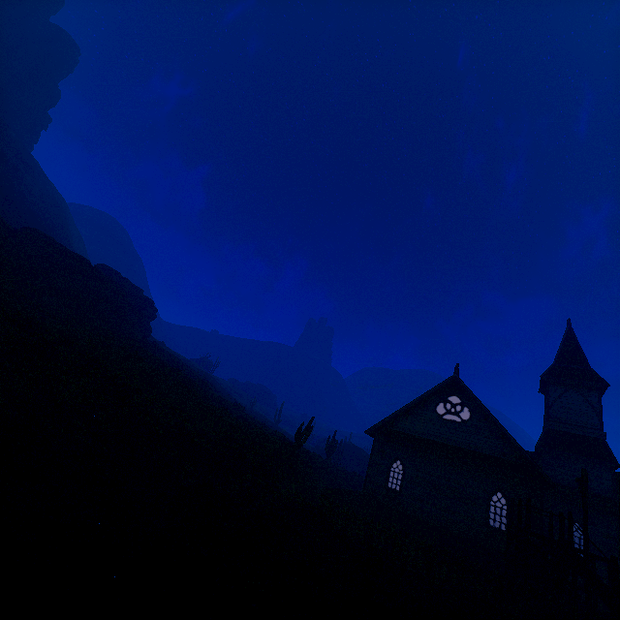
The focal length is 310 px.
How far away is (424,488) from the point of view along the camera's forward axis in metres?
19.9

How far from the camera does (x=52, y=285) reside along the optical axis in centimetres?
2400

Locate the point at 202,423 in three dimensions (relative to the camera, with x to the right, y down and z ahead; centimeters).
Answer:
(-600, 638, 1738)

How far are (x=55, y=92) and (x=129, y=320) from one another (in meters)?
52.9

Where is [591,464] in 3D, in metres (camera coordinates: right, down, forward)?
(19.15, 10.51, 21.09)

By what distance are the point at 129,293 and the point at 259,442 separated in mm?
30886

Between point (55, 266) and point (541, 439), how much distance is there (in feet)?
142

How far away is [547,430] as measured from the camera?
76.4ft

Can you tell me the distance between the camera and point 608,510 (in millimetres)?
19172

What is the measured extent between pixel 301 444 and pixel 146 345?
22094mm

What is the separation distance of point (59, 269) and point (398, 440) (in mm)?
33191

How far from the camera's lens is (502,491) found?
59.0 feet

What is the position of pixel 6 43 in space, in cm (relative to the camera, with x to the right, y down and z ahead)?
(-4972, -4369, 5075)

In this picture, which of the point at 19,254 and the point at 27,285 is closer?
the point at 27,285

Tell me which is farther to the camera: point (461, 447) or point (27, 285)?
point (27, 285)

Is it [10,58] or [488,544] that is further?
[10,58]

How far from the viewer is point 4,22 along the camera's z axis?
5044 centimetres

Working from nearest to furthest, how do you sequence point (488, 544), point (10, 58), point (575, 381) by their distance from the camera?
1. point (488, 544)
2. point (575, 381)
3. point (10, 58)

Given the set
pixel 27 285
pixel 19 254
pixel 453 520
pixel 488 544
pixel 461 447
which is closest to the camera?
pixel 488 544

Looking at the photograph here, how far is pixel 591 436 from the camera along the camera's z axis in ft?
72.1

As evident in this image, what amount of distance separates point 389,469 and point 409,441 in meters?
2.37

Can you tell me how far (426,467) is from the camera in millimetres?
20484

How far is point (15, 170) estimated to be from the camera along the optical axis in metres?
44.6
